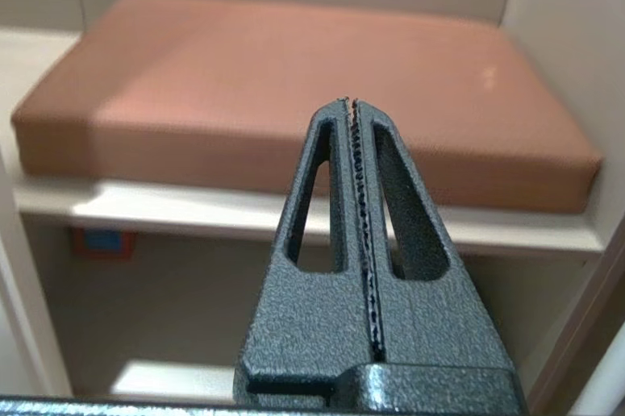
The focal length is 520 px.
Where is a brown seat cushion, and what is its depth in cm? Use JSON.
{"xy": [177, 101], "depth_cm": 61.6}
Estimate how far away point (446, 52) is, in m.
0.813
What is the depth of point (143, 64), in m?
0.689
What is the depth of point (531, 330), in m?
0.772
